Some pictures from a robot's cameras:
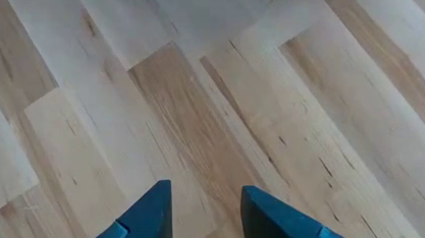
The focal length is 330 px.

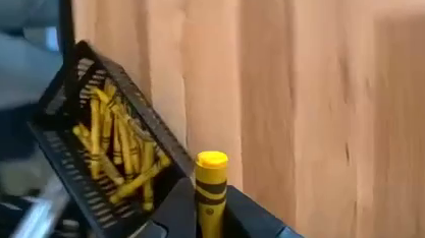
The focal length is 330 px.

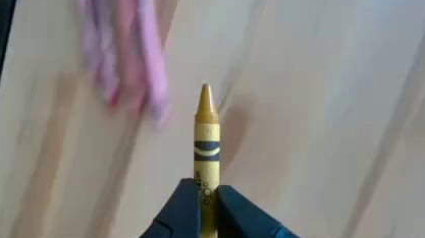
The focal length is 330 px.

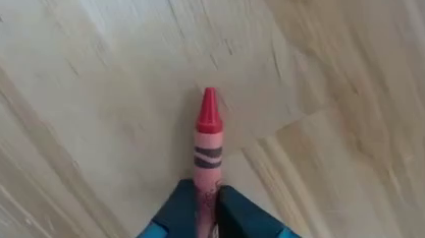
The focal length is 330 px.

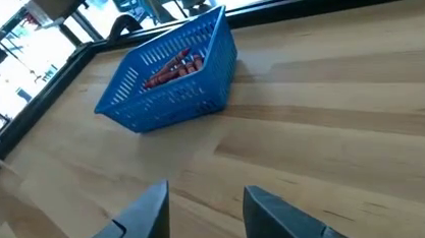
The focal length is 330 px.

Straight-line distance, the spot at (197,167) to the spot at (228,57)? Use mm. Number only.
126
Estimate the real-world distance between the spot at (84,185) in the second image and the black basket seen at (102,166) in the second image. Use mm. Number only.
27
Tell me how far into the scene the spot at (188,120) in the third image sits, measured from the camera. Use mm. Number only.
186
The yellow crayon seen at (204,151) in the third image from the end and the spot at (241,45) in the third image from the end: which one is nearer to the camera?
yellow crayon seen at (204,151) in the third image from the end
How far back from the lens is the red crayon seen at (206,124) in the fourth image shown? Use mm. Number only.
89
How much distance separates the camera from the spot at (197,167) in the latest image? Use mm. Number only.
298
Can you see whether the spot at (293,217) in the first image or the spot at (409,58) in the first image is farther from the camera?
spot at (409,58) in the first image
